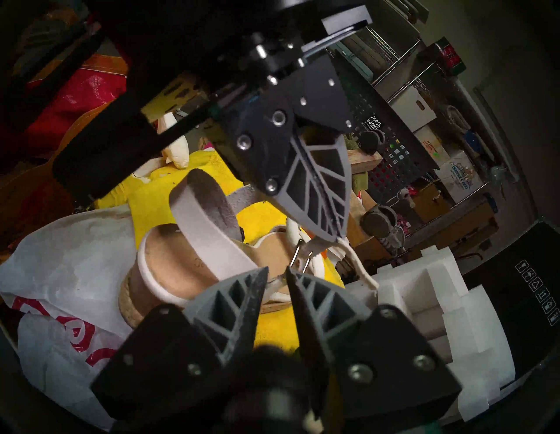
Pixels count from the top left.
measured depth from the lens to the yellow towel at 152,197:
20.0 centimetres.
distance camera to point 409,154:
64.2 centimetres.
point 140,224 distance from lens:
17.3 centimetres.
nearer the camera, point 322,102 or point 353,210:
Point 322,102.
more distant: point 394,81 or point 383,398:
Point 394,81.
